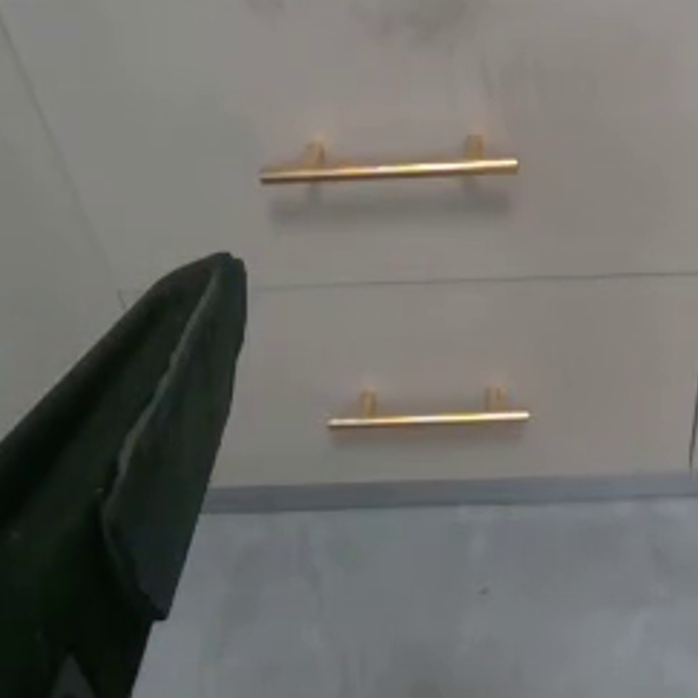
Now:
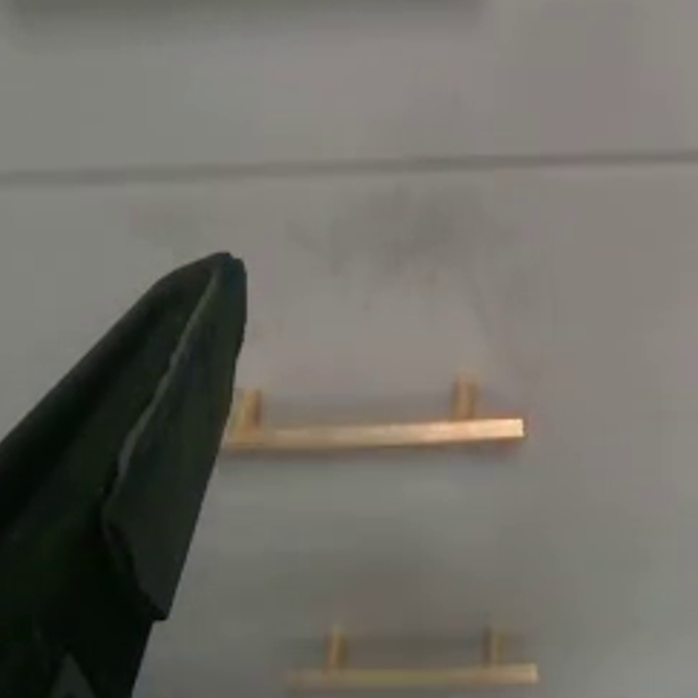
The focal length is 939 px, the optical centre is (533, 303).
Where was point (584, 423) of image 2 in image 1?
[559, 182]
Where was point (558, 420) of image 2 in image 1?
[540, 179]
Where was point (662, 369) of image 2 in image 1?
[615, 132]
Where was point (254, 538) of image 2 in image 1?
[308, 295]
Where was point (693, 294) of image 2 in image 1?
[635, 65]
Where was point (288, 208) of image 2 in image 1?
out of view
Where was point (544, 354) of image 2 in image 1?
[529, 116]
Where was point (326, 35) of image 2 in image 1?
out of view
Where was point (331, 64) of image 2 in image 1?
out of view
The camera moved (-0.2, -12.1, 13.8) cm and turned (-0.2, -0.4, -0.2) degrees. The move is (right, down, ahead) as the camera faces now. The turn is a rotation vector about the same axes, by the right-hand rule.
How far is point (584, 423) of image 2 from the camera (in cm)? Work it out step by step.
In image 1: (559, 182)
Lens distortion: small
Without the rotation = (559, 182) rotated by (0.2, 0.4, 0.2) degrees = (566, 179)
Shift in y = 179 − 423 = -244 px
Pixels from centre = 179 − 303 = -124 px
Depth = (focal length × move down − pixels from centre × move ahead) ÷ shift = (939 × (-12.1) − (-124) × 13.8) ÷ (-244) = (-11361.9 − (-1711.2)) ÷ (-244) = -9650.7 ÷ (-244) = 39.6 cm
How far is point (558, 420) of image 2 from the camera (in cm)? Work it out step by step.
In image 1: (540, 179)
Lens distortion: small
Without the rotation = (540, 179) rotated by (0.2, 0.4, 0.2) degrees = (547, 176)
Shift in y = 176 − 420 = -244 px
Pixels from centre = 176 − 303 = -127 px
Depth = (focal length × move down − pixels from centre × move ahead) ÷ shift = (939 × (-12.1) − (-127) × 13.8) ÷ (-244) = (-11361.9 − (-1752.6)) ÷ (-244) = -9609.3 ÷ (-244) = 39.4 cm
